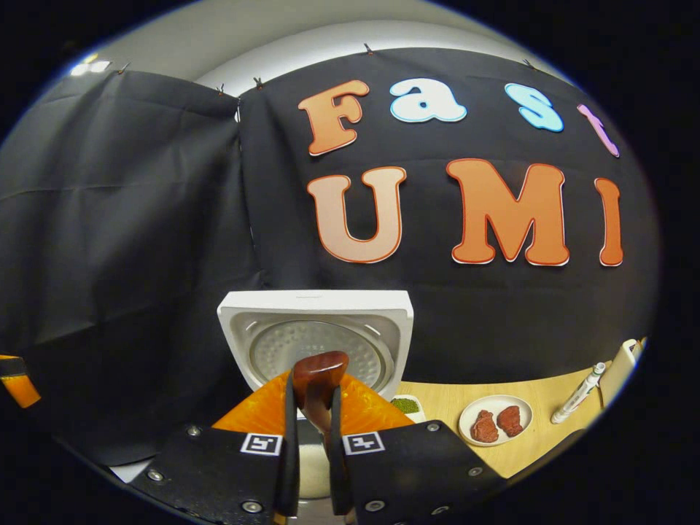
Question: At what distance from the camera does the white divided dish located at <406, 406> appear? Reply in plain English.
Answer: The distance from the camera to the white divided dish located at <406, 406> is 47.1 centimetres.

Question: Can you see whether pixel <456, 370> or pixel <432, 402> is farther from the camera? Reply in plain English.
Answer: Of pixel <456, 370> and pixel <432, 402>, the more distant from the viewpoint is pixel <456, 370>.

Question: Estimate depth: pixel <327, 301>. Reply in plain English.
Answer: Along the camera's viewing axis, pixel <327, 301> is 24.7 centimetres out.

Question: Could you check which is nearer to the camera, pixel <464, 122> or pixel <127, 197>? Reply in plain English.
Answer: Checking pixel <464, 122> against pixel <127, 197>, the one with less depth is pixel <127, 197>.

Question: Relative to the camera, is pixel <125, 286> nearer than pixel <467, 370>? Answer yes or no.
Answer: Yes.

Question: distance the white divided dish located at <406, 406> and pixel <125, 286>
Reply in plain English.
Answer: Going straight from the white divided dish located at <406, 406> to pixel <125, 286> covers 79.8 centimetres.

